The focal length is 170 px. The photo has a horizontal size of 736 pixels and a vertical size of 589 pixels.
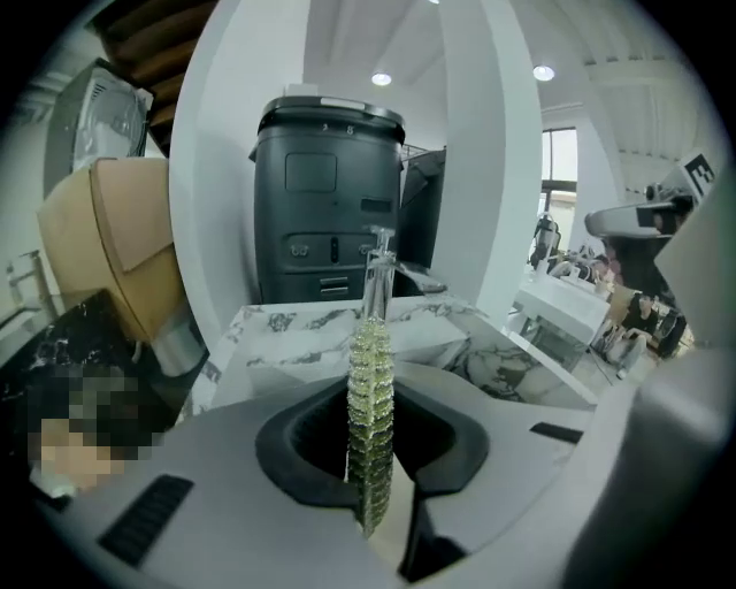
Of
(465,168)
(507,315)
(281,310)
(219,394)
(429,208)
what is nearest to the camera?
(219,394)

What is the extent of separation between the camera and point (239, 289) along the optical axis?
683 mm

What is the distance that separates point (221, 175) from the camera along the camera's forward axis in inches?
17.76

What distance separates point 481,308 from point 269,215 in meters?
0.708

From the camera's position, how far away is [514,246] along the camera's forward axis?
0.385m

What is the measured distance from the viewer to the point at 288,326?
28.6 cm

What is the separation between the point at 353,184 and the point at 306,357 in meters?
0.536

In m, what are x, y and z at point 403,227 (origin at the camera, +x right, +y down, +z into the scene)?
(0.218, -0.373, 0.971)

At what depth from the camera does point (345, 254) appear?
0.607 metres

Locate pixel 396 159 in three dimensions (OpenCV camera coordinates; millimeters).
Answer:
(114, -493, 556)

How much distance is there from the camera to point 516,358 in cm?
21.6

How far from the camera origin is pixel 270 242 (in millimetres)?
530

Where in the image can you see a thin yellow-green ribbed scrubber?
[372, 344]

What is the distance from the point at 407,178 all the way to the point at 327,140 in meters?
0.596

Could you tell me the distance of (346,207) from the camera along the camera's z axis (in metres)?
0.548

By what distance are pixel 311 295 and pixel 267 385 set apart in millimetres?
423

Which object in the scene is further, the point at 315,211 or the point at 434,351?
the point at 315,211

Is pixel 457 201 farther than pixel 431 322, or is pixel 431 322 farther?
pixel 457 201
